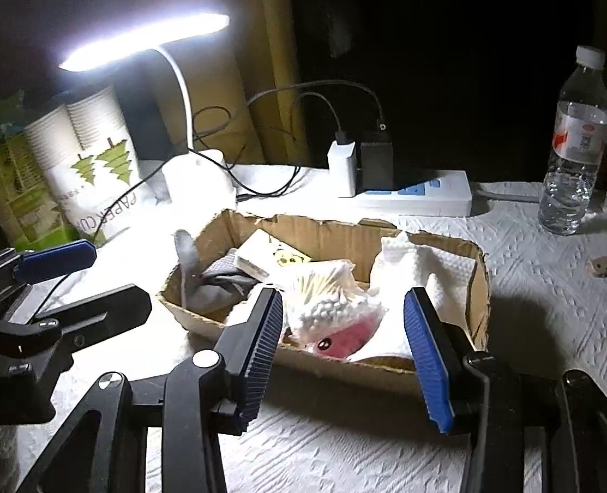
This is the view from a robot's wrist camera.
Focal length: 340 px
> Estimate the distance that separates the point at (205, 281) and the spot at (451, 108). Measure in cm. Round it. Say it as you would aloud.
fifty-three centimetres
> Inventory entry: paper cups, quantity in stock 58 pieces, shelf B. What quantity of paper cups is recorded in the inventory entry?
58 pieces
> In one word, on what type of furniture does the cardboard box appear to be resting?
Table
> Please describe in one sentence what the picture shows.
Black and blue gripper jaws are positioned before an open cardboard box containing cotton swabs and pieces of fabric, with a lit lamp, stacked paper cups, a power strip and a plastic bottle nearby.
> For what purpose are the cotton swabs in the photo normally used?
They are normally used for cleaning small areas or applying substances.
